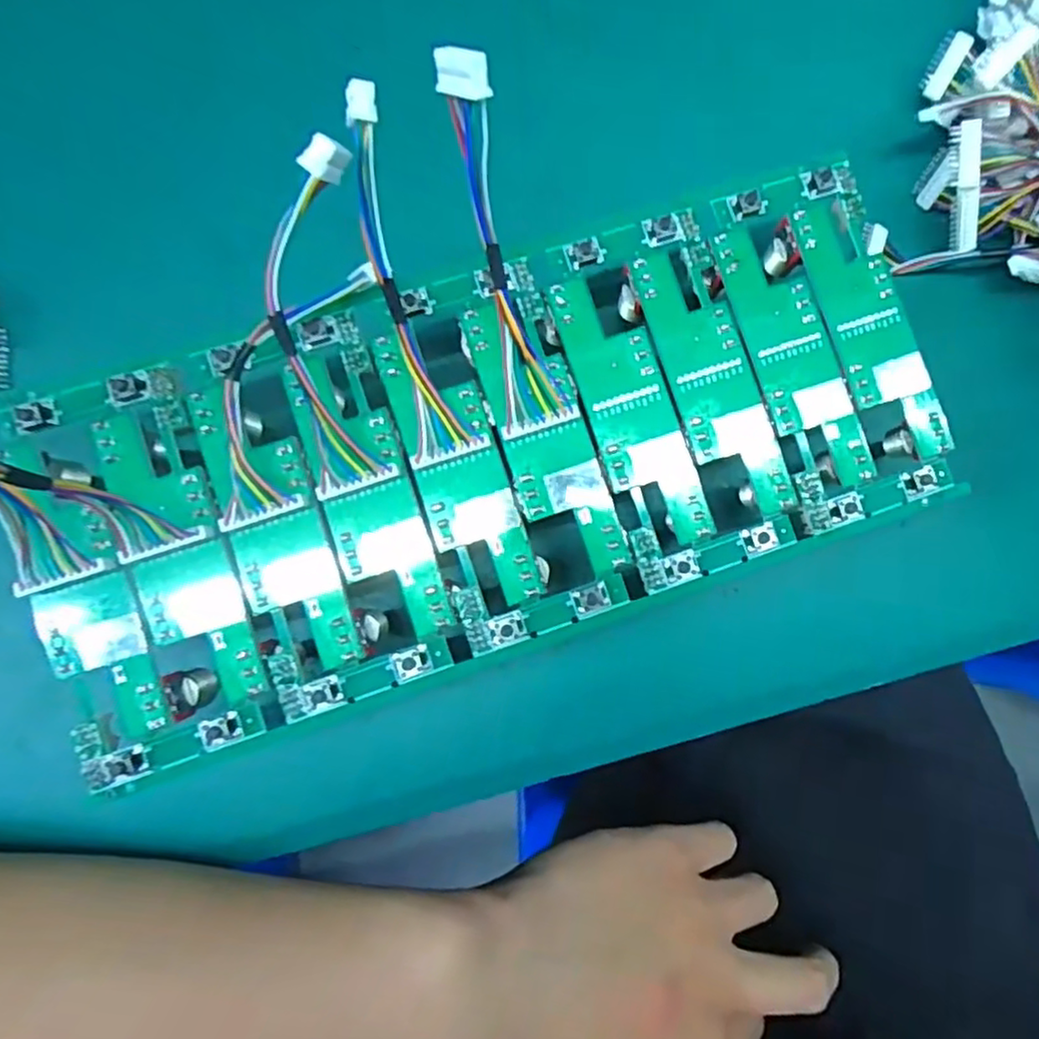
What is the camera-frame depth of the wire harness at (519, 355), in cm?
16.1
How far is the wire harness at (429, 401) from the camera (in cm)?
16.1
